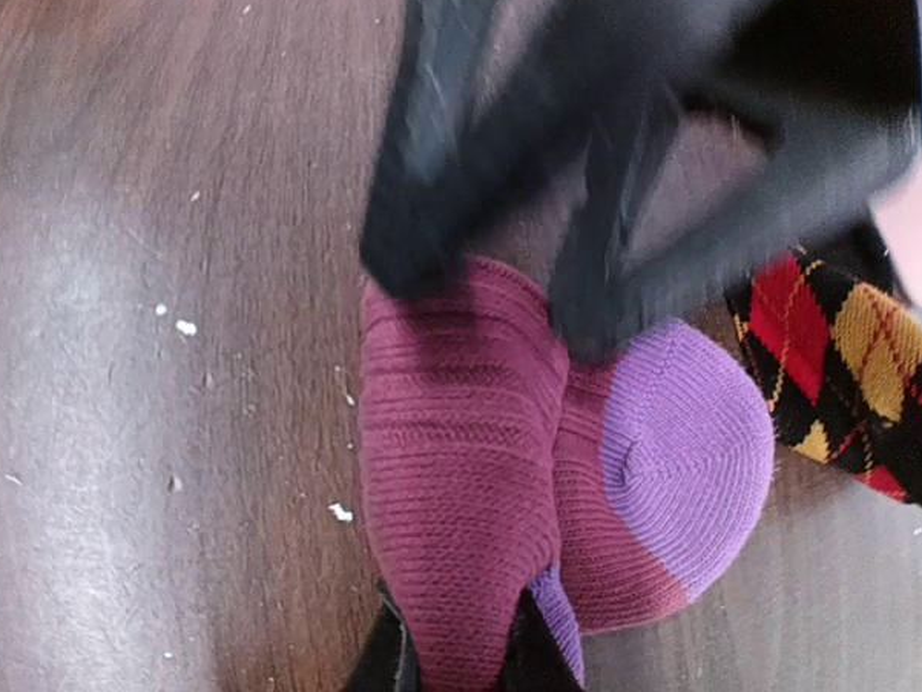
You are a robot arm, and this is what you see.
Prompt: Distance-wise, which is closer to the fingertips: the magenta-pink sock at pixel (453,477) or the black argyle sock at pixel (844,370)?
Response: The magenta-pink sock

